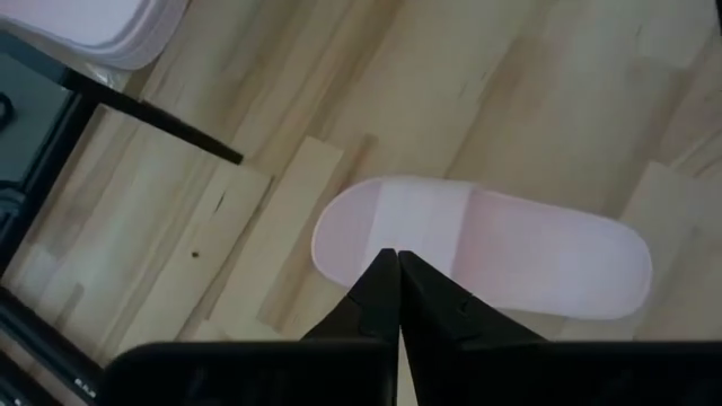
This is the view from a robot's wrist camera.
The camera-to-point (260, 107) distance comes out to 37 cm.
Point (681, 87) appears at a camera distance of 29 cm.
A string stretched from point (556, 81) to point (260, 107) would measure 28 cm.
